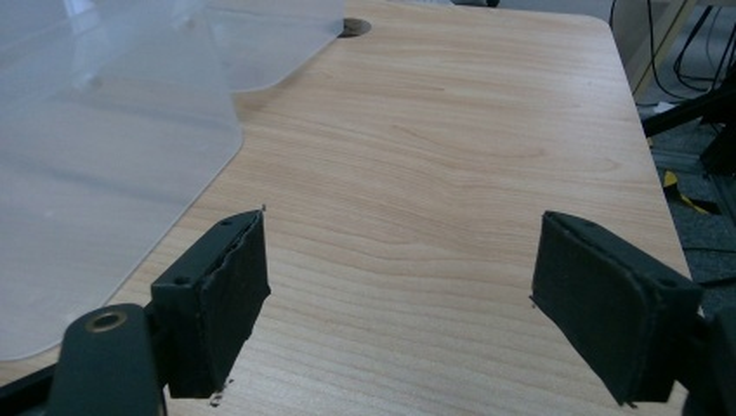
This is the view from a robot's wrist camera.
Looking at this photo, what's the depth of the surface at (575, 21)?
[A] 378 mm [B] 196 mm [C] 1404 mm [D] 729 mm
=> [A]
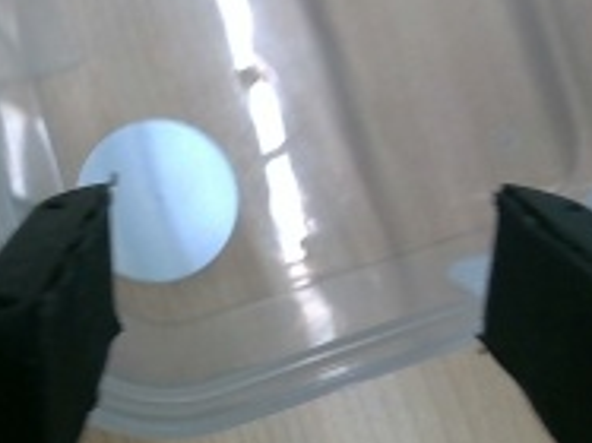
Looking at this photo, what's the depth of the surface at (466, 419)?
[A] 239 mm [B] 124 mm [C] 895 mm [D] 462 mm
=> [A]
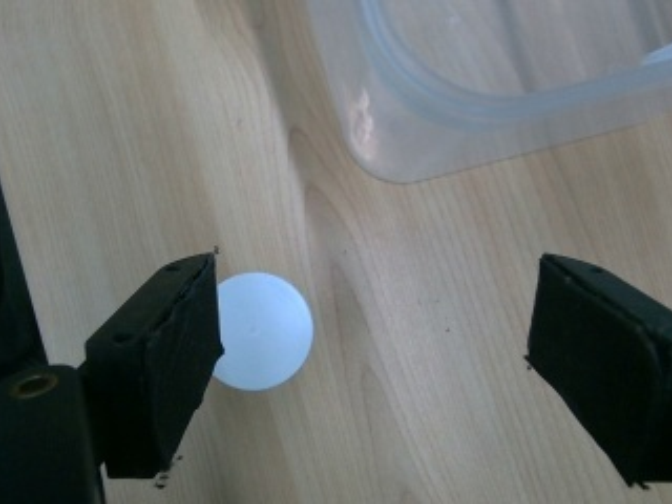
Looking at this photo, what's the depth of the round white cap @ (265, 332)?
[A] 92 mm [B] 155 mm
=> [B]
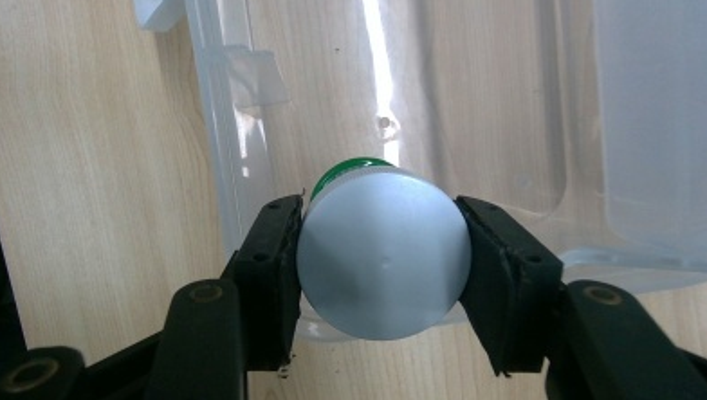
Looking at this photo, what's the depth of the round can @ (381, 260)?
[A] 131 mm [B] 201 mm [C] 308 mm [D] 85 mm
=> [D]
